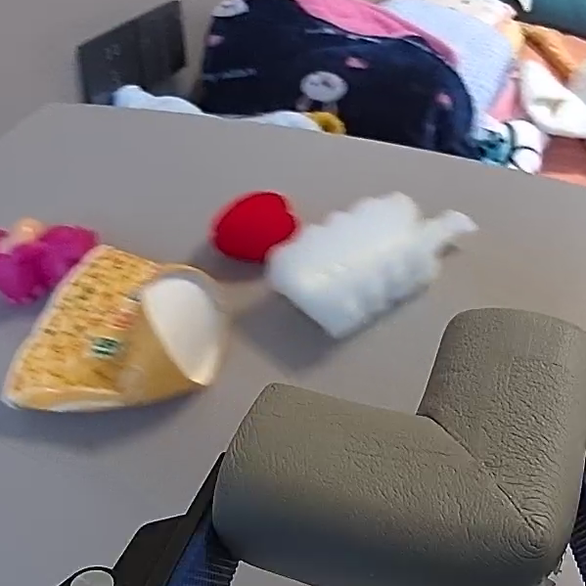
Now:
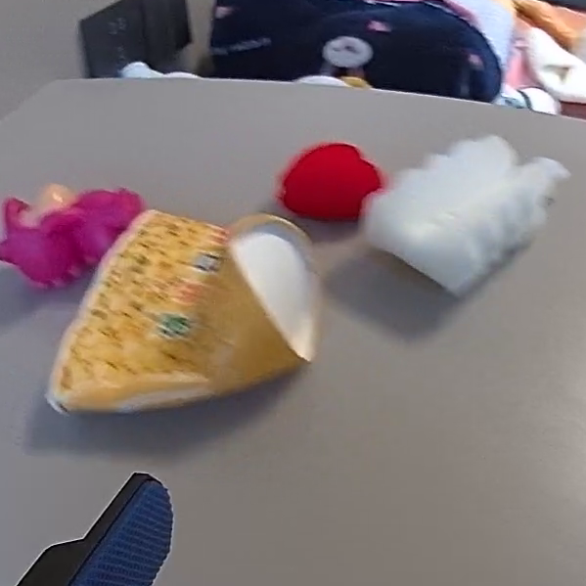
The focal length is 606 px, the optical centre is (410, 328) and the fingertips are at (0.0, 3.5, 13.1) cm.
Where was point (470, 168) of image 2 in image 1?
[368, 225]
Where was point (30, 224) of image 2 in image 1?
[5, 251]
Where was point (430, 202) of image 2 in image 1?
[325, 255]
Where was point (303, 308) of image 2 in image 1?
[208, 342]
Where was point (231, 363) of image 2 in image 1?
[137, 384]
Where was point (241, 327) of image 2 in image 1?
[145, 358]
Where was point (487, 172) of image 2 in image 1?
[386, 228]
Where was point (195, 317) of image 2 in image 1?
[122, 341]
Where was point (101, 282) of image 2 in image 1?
[54, 306]
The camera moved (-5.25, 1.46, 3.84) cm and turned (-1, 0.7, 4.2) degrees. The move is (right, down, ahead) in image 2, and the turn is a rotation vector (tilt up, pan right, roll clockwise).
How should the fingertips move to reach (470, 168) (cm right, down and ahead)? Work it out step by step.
Match in image 1: (368, 225)
Lens distortion: small
Corrected for the turn = (368, 225) rotated by (1, -0.7, -4.2) degrees = (353, 218)
Parallax in x = 353 − 470 = -117 px
Pixels from centre = 353 − 410 = -57 px
Depth = (focal length × move right − pixels from centre × move ahead) / parallax = (606 × (-5.25) − (-57) × 3.84) / (-117) = (-3181.5 − (-218.88)) / (-117) = -2962.62 / (-117) = 25.3 cm
Right of the camera ≈ 2.5 cm
Down from the camera ≈ -6.9 cm
From the fingertips = (right, down, depth) − fingertips = (2.5, -6.9, 25.3) − (0.0, 3.5, 13.1) = (2.5, -10.4, 12.2) cm
Between the fingers? no
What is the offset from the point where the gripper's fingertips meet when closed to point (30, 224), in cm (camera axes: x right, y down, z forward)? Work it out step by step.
Match in image 1: (5, 251)
Lens distortion: too large to triangulate
Depth by eye ≈ 20.9 cm
Right of the camera ≈ -15.5 cm
Down from the camera ≈ -4.3 cm
From the fingertips = (right, down, depth) − fingertips = (-15.5, -4.3, 20.9) − (0.0, 3.5, 13.1) = (-15.5, -7.8, 7.8) cm
Between the fingers? no
